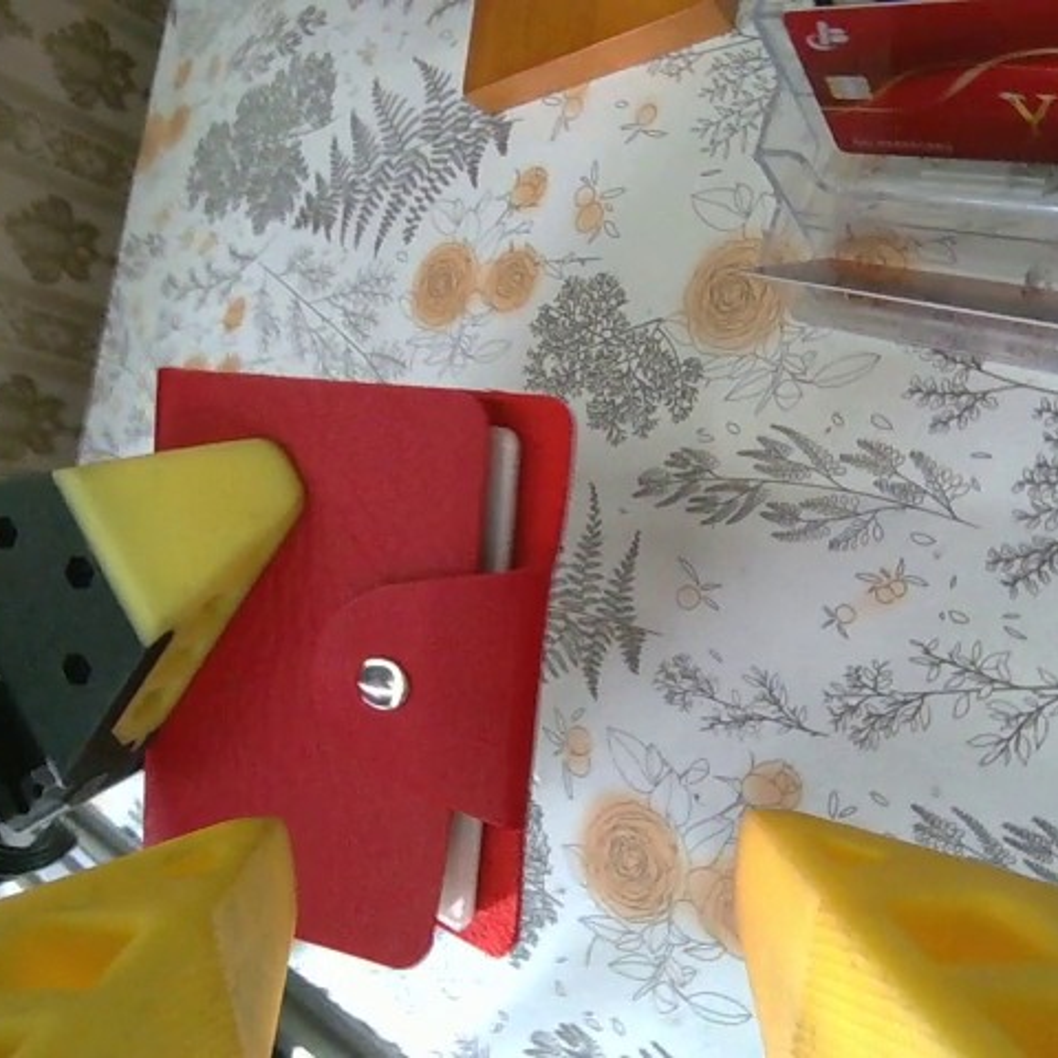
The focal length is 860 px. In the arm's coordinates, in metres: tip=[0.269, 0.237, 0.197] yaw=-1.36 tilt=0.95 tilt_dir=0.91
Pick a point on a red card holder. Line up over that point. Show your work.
Red card holder: at (411, 549)
Where the gripper would land: (972, 775)
Gap right in the picture: about -0.047 m
Gap up in the picture: about 0.046 m
Picture right, in the arm's axes = (cos(yaw), sin(yaw)) = (cos(-1.36), sin(-1.36)) = (0.209, -0.978)
Picture up, in the arm's axes = (-sin(yaw), cos(yaw)) = (0.978, 0.209)
Move = gap right * picture right + gap up * picture up = -0.047 * (0.209, -0.978) + 0.046 * (0.978, 0.209) = (0.035, 0.056) m
Goal = tip + move = (0.269, 0.237) + (0.035, 0.056) = (0.304, 0.293) m
Distance to move = sqrt(0.035^2 + 0.056^2) = 0.066 m
Lined up already (within 0.02 m)? 0.066 >= 0.02, so no
